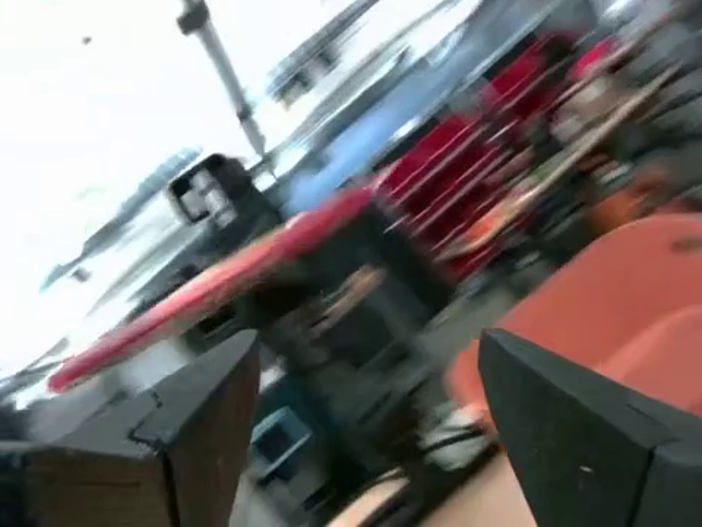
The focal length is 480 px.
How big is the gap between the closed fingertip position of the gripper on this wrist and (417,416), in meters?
0.533

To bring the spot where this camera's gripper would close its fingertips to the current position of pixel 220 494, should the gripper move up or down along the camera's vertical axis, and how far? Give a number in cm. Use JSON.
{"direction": "down", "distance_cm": 1.9}

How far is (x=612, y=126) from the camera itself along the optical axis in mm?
2957

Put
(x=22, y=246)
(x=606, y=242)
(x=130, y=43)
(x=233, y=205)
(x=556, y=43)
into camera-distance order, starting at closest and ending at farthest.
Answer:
(x=233, y=205) → (x=606, y=242) → (x=130, y=43) → (x=22, y=246) → (x=556, y=43)

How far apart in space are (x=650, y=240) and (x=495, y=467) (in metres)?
0.307

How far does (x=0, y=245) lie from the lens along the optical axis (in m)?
3.322

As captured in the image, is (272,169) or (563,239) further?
(272,169)

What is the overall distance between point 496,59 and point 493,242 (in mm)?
1829

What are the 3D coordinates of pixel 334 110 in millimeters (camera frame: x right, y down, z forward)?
(-144, -1253, 3888)

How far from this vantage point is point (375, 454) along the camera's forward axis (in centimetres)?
57.9

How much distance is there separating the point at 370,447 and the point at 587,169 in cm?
286.6

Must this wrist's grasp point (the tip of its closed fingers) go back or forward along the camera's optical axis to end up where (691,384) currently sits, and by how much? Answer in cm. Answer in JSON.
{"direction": "forward", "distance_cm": 31.0}

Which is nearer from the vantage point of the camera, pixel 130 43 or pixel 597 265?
pixel 597 265

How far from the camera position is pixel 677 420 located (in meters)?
0.066

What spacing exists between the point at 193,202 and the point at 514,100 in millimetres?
3892

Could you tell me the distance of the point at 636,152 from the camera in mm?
3142

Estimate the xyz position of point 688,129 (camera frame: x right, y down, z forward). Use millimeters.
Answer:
(2175, -866, 3180)

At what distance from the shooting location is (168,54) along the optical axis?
3338 millimetres

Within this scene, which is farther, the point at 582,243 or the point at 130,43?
the point at 130,43

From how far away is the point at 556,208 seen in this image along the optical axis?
9.501 feet

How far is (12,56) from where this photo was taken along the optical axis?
2565 millimetres

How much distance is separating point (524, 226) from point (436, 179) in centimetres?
112.0

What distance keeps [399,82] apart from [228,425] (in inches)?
163.08

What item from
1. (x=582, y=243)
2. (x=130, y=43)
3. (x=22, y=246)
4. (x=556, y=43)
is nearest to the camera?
(x=582, y=243)

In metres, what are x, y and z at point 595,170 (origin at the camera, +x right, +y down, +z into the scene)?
(1.467, -0.558, 2.930)

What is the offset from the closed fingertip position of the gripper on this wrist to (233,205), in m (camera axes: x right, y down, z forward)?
(-0.093, -0.063, 0.243)

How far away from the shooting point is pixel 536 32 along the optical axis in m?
3.806
